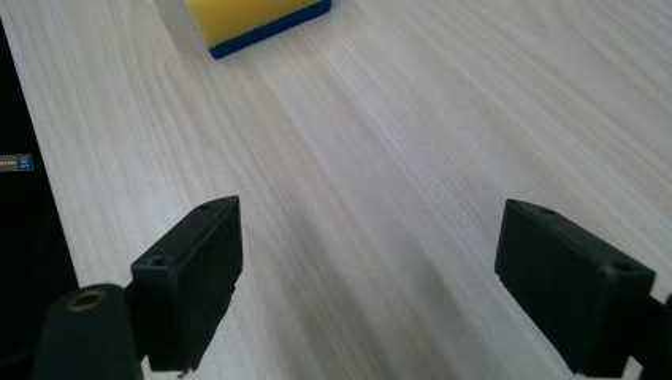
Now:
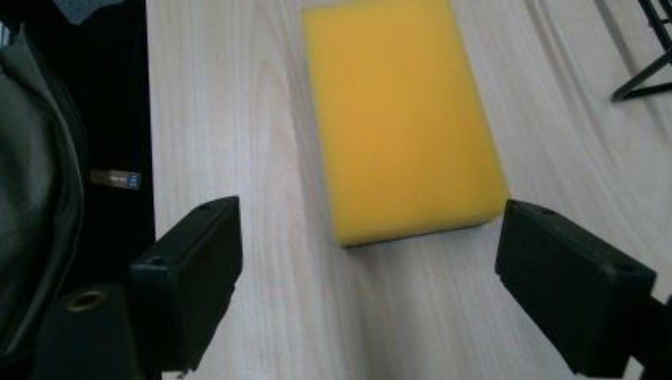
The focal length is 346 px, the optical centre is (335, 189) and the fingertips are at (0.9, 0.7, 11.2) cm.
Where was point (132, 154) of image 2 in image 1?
[19, 141]
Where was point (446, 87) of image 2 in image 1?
out of view
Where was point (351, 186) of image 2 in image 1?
out of view
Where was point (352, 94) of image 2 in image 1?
out of view
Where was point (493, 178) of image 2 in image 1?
out of view
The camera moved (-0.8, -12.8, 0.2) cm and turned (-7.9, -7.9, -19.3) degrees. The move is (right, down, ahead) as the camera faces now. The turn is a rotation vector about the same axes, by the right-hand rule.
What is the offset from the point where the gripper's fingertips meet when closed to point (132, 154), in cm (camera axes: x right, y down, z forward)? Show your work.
Match in image 1: (19, 141)
Lens distortion: small
With the camera's turn undone = (19, 141) rotated by (7.9, 7.9, 19.3) degrees = (122, 10)
Shift in y = 10 − 154 = -144 px
Pixels from centre = 10 − 189 = -179 px
Depth = (focal length × move down − pixels from centre × move ahead) / shift = (346 × (-12.8) − (-179) × 0.2) / (-144) = (-4428.8 − (-35.8)) / (-144) = -4393 / (-144) = 30.5 cm
Right of the camera ≈ -18.1 cm
Down from the camera ≈ -3.1 cm
From the fingertips = (right, down, depth) − fingertips = (-18.1, -3.1, 30.5) − (0.9, 0.7, 11.2) = (-19.0, -3.8, 19.3) cm
Would closing now pinch that exact spot? no
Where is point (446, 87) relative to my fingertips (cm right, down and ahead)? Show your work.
Match in image 1: out of view, so can't triangulate
Depth ≈ 14.3 cm
Right of the camera = (x − centre x) × depth / focal length = (446 − 335) × 14.3 / 346 = 4.6 cm
Down from the camera = (y − centre y) × depth / focal length = (87 − 189) × 14.3 / 346 = -4.2 cm
From the fingertips = (right, down, depth) − fingertips = (4.6, -4.2, 14.3) − (0.9, 0.7, 11.2) = (3.7, -4.9, 3.1) cm
Would closing now pinch that exact spot? no
